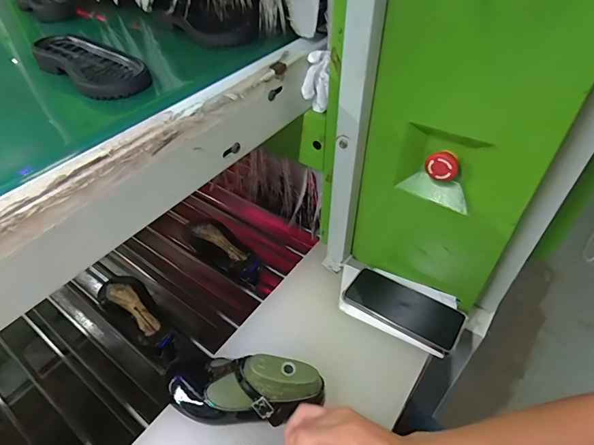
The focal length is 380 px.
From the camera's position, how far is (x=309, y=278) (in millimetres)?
634

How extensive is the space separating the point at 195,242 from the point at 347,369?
360 mm

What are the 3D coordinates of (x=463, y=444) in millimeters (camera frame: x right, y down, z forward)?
(159, 214, 384)

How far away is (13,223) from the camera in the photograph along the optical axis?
0.27 metres

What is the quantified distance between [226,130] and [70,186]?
0.590 ft

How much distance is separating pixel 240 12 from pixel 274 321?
46.4 centimetres

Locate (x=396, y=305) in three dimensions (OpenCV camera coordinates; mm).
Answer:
(167, 140, 663)

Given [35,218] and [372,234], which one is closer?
[35,218]

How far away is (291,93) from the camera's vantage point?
51.7cm

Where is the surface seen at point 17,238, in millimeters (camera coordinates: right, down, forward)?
(-208, 12, 269)

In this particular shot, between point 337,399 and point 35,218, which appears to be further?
point 337,399

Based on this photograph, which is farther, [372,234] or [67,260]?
[372,234]

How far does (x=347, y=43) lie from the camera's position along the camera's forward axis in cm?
42.0

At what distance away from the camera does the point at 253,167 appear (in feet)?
2.27

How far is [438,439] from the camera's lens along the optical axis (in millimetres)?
386

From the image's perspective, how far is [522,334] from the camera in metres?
1.42

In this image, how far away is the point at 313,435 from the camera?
1.110ft

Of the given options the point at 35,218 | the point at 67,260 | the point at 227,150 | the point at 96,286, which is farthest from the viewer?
the point at 96,286

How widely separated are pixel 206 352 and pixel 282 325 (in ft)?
0.42

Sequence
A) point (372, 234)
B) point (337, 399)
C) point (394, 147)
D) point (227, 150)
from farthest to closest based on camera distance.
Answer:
point (372, 234) > point (337, 399) > point (394, 147) > point (227, 150)

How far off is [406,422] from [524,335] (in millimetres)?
985

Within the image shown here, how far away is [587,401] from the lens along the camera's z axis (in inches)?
16.73

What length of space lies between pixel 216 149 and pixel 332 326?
1.100 ft
